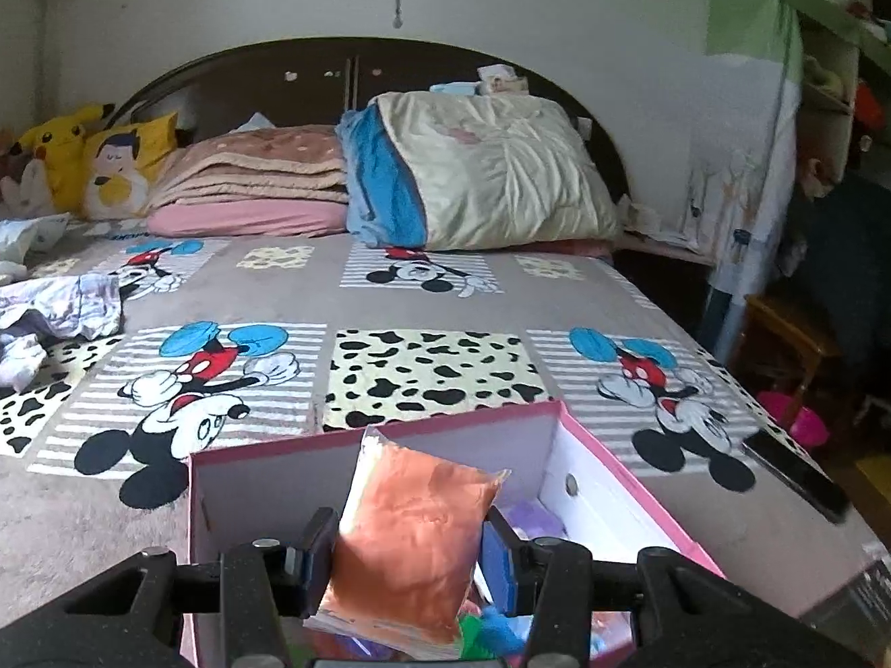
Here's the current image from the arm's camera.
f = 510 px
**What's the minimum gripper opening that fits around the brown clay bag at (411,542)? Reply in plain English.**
The breadth of the brown clay bag at (411,542) is about 38 mm.

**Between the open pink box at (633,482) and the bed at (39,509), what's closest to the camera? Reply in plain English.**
Of the two, the open pink box at (633,482) and the bed at (39,509), the one nearest the camera is the open pink box.

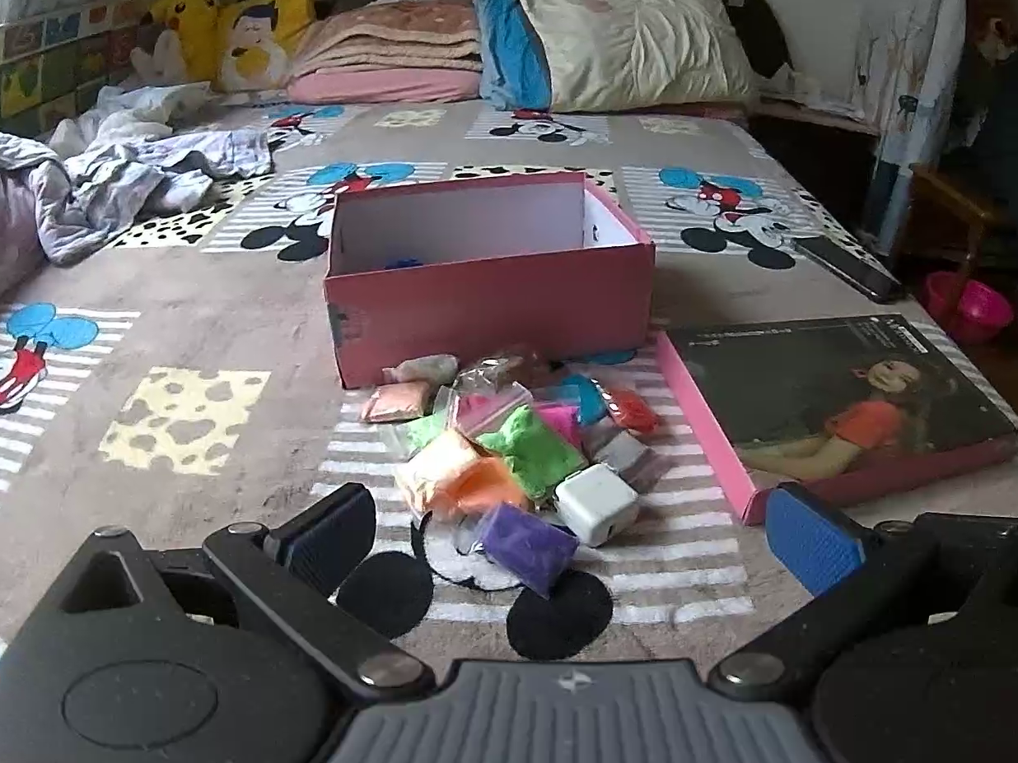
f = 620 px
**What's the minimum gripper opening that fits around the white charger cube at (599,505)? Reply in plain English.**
The breadth of the white charger cube at (599,505) is about 49 mm.

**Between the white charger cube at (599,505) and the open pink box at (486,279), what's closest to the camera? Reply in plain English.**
Of the two, the white charger cube at (599,505) and the open pink box at (486,279), the one nearest the camera is the white charger cube.

